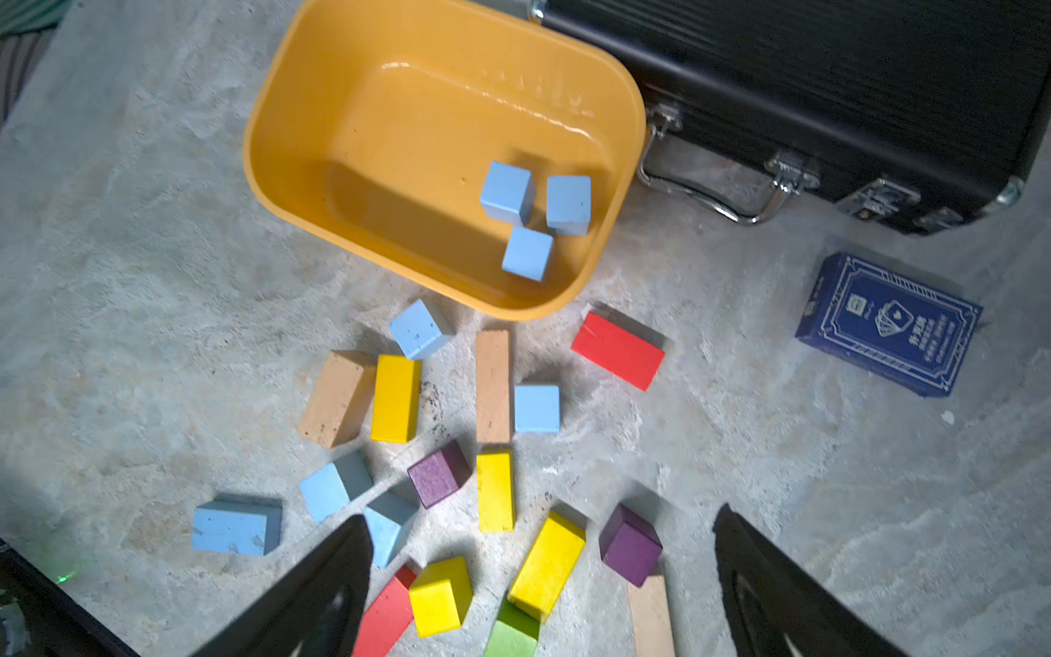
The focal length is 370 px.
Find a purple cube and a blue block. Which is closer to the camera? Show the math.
Purple cube: at (439, 473), depth ≈ 25.0 cm
Blue block: at (235, 528), depth ≈ 27.6 cm
Depths: 25.0 < 27.6
Closer: purple cube
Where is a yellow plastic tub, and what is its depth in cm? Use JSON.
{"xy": [406, 92], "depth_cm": 29.8}
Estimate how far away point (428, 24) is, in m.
0.256
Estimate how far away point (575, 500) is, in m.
0.268
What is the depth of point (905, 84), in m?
0.204
